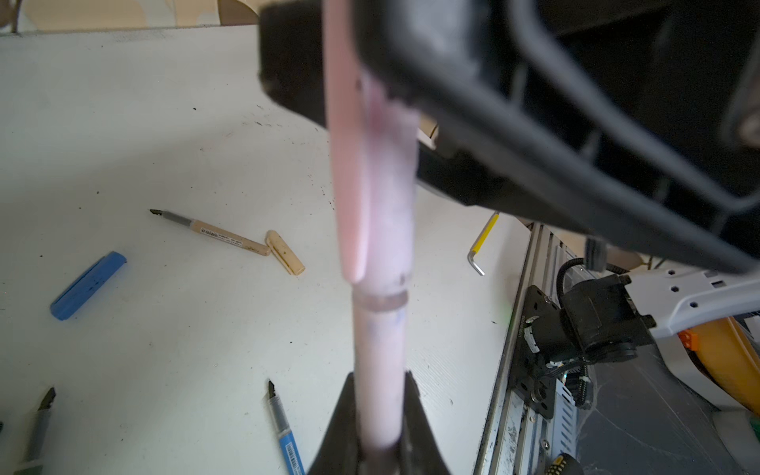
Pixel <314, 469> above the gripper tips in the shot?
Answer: no
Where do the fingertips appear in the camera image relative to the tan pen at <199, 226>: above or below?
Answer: below
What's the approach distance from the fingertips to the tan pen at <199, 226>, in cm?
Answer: 19.9cm
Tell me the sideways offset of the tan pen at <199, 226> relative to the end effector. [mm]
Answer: 190mm to the left
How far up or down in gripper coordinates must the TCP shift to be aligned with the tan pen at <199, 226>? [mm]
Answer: 30mm down
